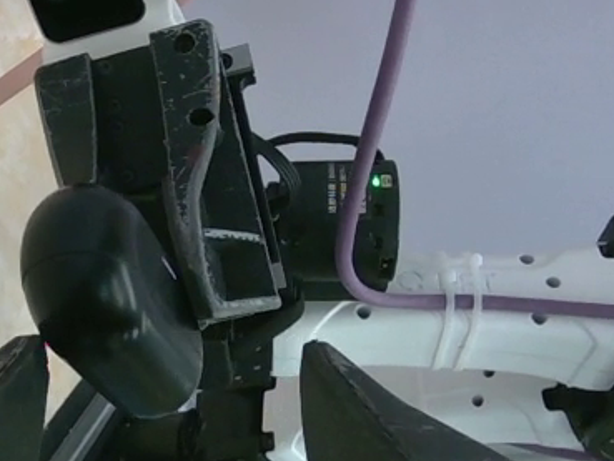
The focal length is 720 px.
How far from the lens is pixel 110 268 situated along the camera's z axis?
0.132 m

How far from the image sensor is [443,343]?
1.307 ft

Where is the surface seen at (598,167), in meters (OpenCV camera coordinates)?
(0.275, -0.060, 0.762)

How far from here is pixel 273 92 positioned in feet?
2.517

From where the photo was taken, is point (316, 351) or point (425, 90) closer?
point (316, 351)

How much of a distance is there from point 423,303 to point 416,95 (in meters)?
0.406

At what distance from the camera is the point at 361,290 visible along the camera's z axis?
348mm

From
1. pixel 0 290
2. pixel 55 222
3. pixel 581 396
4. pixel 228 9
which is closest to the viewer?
pixel 55 222

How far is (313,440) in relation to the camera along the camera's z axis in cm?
13.1

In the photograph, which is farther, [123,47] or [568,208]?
[568,208]

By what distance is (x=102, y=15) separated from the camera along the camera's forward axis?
268 millimetres

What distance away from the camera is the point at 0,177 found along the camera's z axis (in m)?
0.495

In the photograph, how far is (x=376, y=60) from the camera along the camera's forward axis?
744 mm

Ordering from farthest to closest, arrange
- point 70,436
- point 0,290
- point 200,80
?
point 70,436 → point 0,290 → point 200,80

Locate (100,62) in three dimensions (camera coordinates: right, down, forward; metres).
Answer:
(-0.075, -0.062, 0.256)

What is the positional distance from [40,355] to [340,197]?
8.17 inches

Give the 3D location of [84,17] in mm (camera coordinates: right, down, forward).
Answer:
(-85, -81, 266)

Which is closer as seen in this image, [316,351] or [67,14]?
[316,351]

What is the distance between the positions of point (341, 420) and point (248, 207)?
14.2cm

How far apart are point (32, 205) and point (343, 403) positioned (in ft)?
1.545

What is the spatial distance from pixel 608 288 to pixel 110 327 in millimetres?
325

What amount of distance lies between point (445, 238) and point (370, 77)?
19.2 centimetres

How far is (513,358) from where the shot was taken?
0.405m
